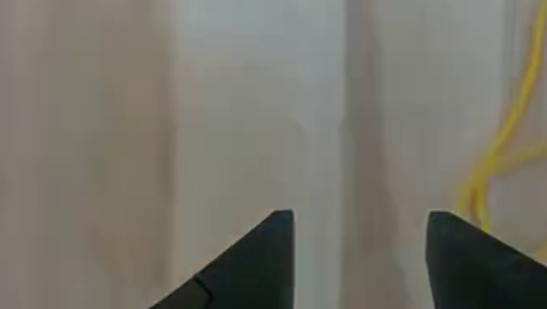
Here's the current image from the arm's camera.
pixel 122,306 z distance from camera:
137 millimetres
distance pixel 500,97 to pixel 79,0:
115 millimetres
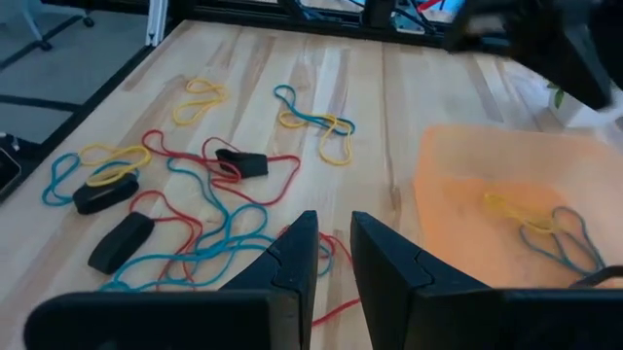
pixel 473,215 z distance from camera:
321 millimetres
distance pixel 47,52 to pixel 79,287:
2541 millimetres
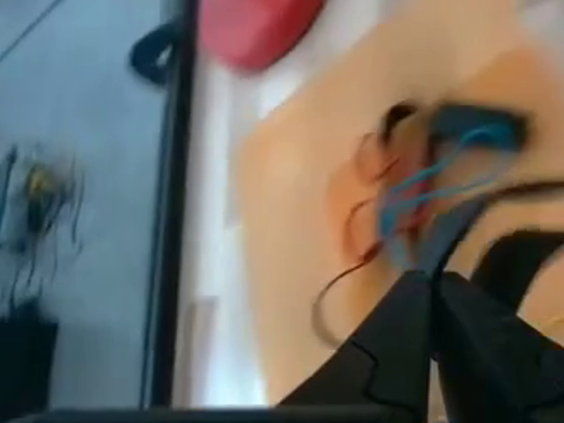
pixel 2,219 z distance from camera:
3241 millimetres
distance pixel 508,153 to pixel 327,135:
140 millimetres
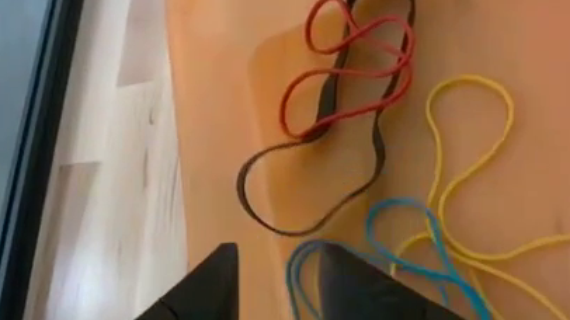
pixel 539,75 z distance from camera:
206 millimetres
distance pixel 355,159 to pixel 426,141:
33 millimetres
